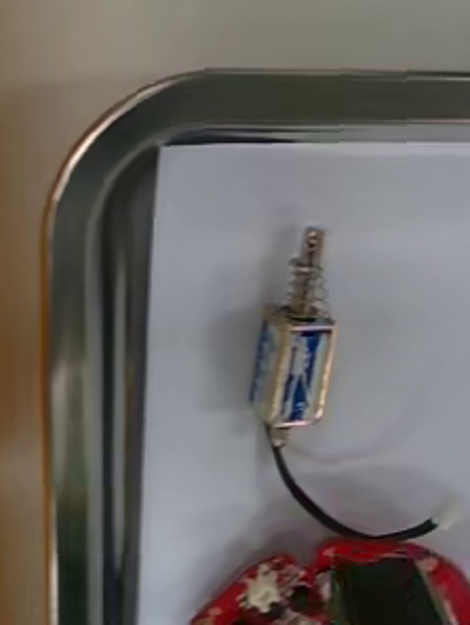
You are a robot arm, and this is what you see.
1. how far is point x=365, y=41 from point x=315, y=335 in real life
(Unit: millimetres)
78
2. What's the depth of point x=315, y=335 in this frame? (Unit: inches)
8.8
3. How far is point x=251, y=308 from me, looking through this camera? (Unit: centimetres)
23.1
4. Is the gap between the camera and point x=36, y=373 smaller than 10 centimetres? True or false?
false
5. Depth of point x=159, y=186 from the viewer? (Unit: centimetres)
20.9
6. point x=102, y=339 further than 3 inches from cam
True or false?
true
